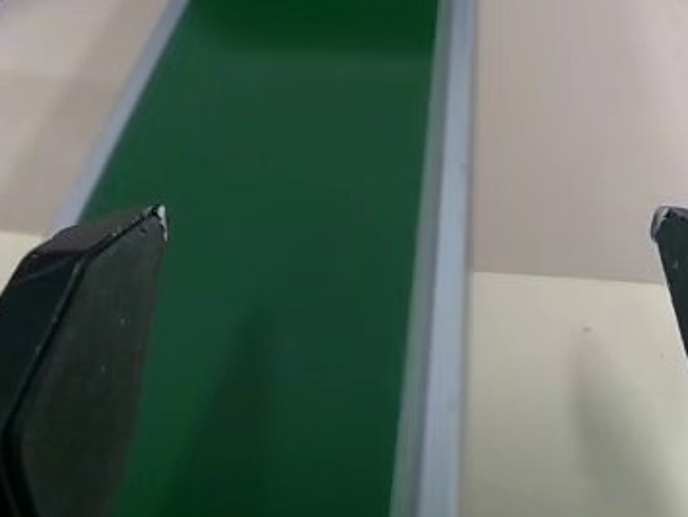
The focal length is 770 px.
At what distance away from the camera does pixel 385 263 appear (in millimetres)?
155

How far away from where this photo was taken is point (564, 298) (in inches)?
9.10

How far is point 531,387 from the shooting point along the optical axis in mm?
213

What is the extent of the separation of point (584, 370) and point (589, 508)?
40 millimetres

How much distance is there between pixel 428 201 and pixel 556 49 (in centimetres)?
17.7

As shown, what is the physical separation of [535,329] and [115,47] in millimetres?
215

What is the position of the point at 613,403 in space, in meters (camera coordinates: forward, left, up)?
(0.210, -0.073, -0.039)

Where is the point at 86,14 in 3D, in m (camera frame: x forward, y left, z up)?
(0.343, 0.118, 0.112)

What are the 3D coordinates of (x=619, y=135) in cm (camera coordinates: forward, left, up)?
(27.9, -10.1, 4.6)

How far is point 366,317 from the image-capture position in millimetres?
145

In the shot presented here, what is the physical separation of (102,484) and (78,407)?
10mm

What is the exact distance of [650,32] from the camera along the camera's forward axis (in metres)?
0.317

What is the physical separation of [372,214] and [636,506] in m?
0.100

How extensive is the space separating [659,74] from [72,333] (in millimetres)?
284

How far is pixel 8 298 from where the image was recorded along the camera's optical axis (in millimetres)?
74

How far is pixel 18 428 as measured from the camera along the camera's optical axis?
63mm

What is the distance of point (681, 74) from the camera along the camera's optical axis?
0.978ft

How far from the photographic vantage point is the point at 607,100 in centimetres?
29.1
